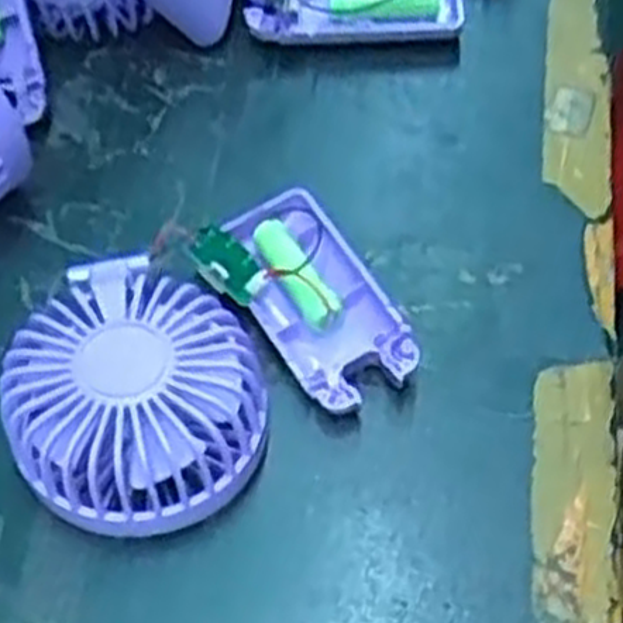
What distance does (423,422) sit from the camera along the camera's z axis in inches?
15.52

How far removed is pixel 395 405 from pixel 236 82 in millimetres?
176

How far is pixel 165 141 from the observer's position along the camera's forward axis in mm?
477

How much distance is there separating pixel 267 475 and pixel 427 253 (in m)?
0.115

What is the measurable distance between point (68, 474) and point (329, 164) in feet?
0.599

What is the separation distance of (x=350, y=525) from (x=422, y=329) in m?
0.086

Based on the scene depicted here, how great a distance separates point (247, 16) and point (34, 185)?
0.122 meters

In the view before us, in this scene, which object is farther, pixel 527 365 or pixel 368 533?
pixel 527 365

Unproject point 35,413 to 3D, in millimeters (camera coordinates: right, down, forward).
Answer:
(-89, 34, 355)

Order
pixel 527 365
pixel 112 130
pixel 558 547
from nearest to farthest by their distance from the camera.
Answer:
pixel 558 547
pixel 527 365
pixel 112 130

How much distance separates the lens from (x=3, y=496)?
382 mm

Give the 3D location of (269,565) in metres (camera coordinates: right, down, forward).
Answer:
(-0.014, 0.087, 0.362)

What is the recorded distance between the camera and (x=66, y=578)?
363 millimetres

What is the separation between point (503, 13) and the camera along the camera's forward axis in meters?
0.535

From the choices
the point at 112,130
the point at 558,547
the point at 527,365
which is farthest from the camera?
the point at 112,130

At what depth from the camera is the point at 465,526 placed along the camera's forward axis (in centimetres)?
36.9

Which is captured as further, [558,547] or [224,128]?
[224,128]

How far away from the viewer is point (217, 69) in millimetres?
501

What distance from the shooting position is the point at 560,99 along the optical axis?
482 millimetres

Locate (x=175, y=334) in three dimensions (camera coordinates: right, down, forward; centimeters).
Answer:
(-4.5, 0.9, 36.5)

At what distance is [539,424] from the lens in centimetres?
38.8

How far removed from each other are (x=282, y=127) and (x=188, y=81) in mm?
48
